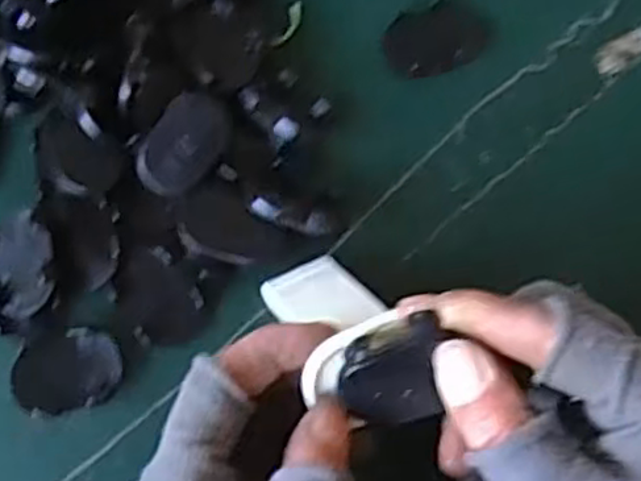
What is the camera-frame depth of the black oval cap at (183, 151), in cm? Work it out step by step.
Opposite edges: (217, 100), (151, 191)
Actual size across the view ≈ 4.6 cm
Size in pixels = √((217 - 151)² + (191 - 100)²) = 112 px
Focal length ≈ 860 px
Depth = focal length × actual size / size in pixels = 860 × 4.6 / 112 = 35.3 cm
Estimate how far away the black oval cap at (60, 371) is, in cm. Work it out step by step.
Opposite edges: (11, 371), (123, 371)
Actual size across the view ≈ 4.4 cm
Size in pixels = 123 - 11 = 112 px
Depth = focal length × actual size / size in pixels = 860 × 4.4 / 112 = 33.8 cm
